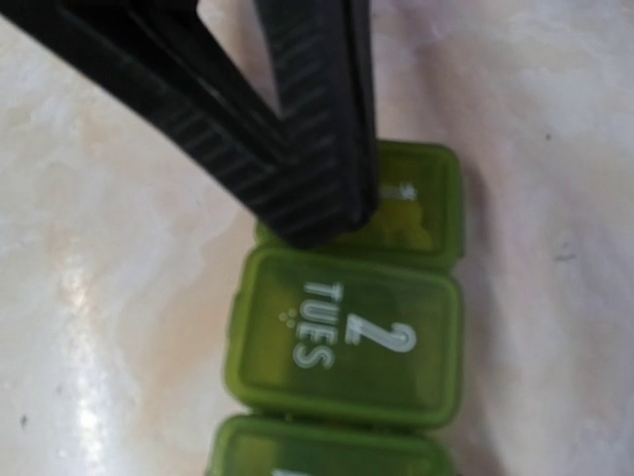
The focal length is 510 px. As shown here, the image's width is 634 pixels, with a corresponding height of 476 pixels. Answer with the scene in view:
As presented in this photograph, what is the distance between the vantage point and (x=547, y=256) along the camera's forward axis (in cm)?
11.7

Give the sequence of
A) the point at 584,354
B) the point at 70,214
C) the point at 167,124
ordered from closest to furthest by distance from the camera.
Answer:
the point at 167,124 → the point at 584,354 → the point at 70,214

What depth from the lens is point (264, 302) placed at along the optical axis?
0.082 metres

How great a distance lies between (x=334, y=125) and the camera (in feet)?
0.249

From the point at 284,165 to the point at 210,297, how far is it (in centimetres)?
4.9

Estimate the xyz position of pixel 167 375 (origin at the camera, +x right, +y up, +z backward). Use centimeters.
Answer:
(-3.3, -3.1, -11.2)

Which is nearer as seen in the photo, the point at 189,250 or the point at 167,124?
the point at 167,124

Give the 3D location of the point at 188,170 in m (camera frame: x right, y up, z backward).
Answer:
(-0.034, 0.019, -0.136)

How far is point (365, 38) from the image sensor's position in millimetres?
84

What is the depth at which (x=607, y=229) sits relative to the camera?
0.119m

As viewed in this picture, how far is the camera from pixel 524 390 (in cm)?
10.4

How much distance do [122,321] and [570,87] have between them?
0.142 m

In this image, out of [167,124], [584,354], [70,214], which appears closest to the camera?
[167,124]

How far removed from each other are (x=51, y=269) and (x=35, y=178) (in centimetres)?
3.2

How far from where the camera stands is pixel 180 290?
0.121 metres

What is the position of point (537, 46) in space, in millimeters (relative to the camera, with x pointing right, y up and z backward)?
(72, 61, -147)

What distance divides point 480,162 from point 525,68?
0.130ft

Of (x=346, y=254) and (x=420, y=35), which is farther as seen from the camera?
(x=420, y=35)

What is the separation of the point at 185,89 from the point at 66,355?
2.89 inches

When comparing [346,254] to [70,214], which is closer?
[346,254]

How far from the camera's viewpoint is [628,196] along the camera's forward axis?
122mm

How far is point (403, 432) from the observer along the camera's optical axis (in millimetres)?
80

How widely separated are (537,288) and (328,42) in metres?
0.078
